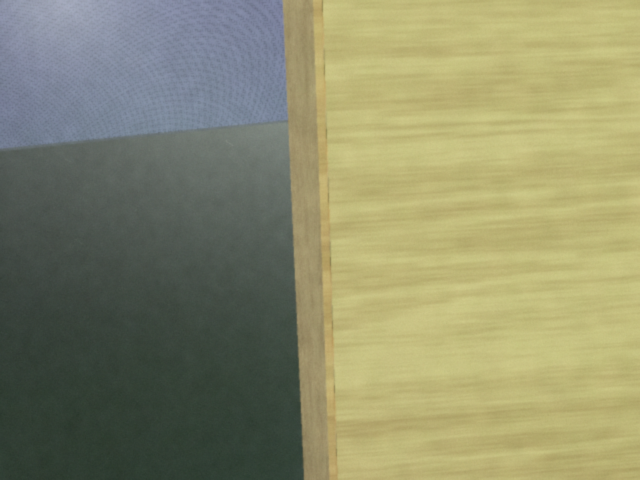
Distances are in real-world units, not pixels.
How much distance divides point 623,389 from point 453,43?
19.9cm

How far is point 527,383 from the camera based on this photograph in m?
0.410

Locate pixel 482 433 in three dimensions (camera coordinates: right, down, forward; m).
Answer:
(0.083, 0.099, 0.415)

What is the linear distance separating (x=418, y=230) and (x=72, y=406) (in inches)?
30.43

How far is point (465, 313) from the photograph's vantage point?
0.395 m

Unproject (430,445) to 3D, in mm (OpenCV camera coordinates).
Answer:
(56, 105, 414)

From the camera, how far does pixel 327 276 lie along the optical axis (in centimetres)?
38.6

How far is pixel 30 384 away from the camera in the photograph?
3.279 ft

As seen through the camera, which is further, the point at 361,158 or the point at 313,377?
the point at 313,377

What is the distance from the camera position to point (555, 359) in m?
0.407

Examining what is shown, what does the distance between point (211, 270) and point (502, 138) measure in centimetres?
73.1

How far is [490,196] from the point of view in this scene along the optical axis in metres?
0.379

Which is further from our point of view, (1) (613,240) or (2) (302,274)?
(2) (302,274)

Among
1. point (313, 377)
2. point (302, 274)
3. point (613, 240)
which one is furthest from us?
point (302, 274)

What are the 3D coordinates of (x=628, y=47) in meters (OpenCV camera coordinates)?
(0.139, -0.087, 0.366)

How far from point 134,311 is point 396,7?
2.484 feet

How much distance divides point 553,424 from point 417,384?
0.253 ft

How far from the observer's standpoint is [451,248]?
15.14 inches

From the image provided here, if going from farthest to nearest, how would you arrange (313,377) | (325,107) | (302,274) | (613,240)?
1. (302,274)
2. (313,377)
3. (613,240)
4. (325,107)

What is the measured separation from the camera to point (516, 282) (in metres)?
0.393

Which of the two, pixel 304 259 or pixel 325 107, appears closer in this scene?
pixel 325 107

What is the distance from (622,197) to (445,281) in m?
0.093

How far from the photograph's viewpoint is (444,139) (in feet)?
1.210
